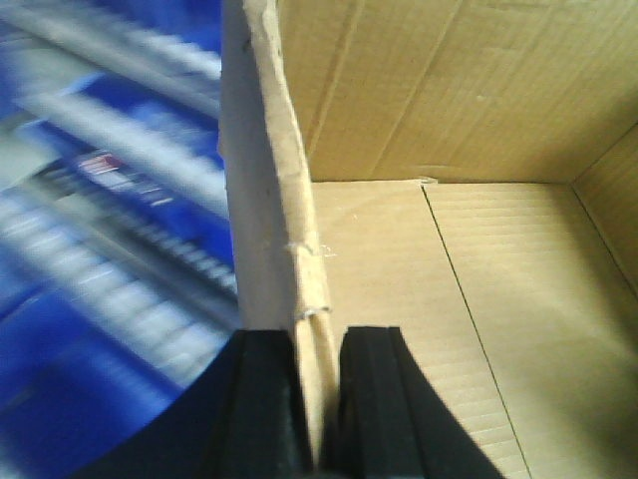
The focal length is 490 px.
Estimate the true distance between pixel (450, 20) and pixel (373, 182).
1. 3 cm 2. 7 cm 3. 13 cm
3
So how far away from us is pixel (621, 377) in this picture?
1. 33 cm 2. 15 cm
1
i need the depth for pixel (450, 20)
1. 61 cm 2. 40 cm 3. 17 cm 4. 26 cm
4
From the camera's point of view, is pixel (206, 354) or pixel (574, 51) farther away?
1. pixel (206, 354) 2. pixel (574, 51)
1
the depth at pixel (373, 182)?
1. 12 cm 2. 63 cm 3. 37 cm 4. 21 cm
3
